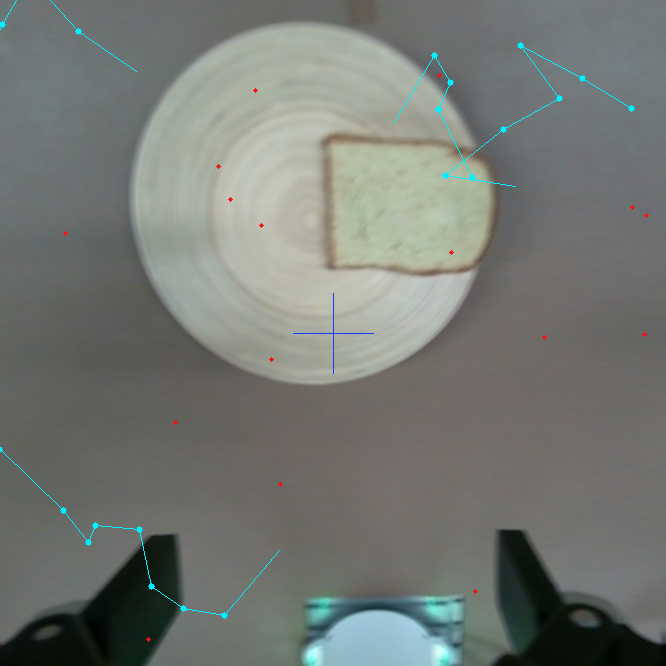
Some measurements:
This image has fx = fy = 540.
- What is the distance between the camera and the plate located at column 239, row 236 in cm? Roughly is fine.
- From the look of it, the plate located at column 239, row 236 is 49 centimeters from the camera.
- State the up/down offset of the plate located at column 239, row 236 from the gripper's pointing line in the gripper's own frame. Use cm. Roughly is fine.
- Relative to where the jaws point in the wrist view, the plate located at column 239, row 236 is 13 centimeters up.
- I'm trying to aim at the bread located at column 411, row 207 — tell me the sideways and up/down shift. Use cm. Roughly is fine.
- To line the gripper up with the bread located at column 411, row 207, it should move 4 centimeters right and 15 centimeters up.
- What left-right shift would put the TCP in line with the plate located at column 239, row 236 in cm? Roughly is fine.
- With respect to the gripper tips, the lateral displacement of the plate located at column 239, row 236 is 11 centimeters left.
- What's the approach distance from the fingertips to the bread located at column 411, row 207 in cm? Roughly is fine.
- Along the gripper's pointing direction, the bread located at column 411, row 207 lies ahead of the fingertips by 30 centimeters.
